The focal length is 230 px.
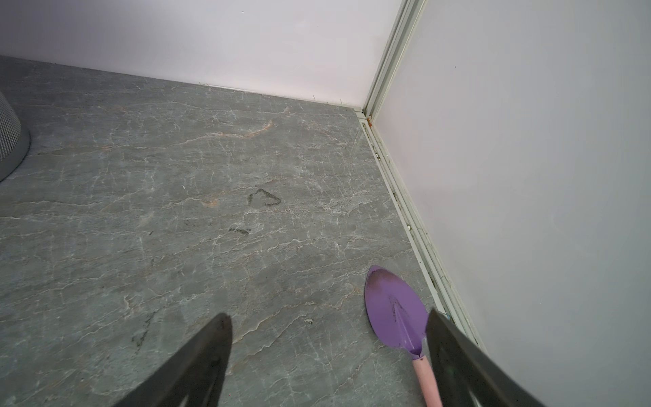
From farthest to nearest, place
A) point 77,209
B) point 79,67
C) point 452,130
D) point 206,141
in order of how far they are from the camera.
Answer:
point 79,67, point 206,141, point 452,130, point 77,209

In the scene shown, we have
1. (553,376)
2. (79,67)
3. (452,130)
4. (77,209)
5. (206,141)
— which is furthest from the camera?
(79,67)

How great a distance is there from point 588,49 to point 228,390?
479 mm

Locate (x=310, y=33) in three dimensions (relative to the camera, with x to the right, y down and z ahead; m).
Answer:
(-0.035, -0.324, 0.480)

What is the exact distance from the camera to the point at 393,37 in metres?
0.51

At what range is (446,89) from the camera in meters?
0.40

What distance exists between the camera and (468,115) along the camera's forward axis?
357mm

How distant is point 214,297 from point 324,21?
506 mm

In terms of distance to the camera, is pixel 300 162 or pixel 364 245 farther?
pixel 300 162

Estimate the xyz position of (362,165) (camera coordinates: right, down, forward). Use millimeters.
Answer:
(76, -64, 483)

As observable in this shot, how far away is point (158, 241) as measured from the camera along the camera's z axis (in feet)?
0.92

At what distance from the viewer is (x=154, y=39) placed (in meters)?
0.45

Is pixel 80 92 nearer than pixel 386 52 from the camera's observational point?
Yes

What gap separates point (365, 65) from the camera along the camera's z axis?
0.55 m

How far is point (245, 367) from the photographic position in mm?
230

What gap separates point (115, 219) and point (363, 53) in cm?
54.1

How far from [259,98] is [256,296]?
1.389 ft

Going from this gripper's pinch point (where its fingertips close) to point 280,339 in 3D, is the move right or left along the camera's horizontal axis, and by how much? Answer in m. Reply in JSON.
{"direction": "left", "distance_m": 0.052}

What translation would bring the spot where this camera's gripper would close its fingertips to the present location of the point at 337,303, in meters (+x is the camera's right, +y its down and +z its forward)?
(0.013, 0.075, 0.197)

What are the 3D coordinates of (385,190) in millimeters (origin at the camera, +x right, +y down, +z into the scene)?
(116, -14, 453)

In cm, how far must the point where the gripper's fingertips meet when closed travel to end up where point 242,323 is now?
19.9

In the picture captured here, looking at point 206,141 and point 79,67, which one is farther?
point 79,67

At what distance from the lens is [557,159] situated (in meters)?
0.25

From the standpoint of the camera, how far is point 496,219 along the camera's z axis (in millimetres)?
311

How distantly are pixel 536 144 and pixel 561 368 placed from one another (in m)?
0.23

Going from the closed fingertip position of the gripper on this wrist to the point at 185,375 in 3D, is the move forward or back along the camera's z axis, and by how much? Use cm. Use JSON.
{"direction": "back", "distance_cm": 2.7}

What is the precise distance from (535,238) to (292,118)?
1.518 ft
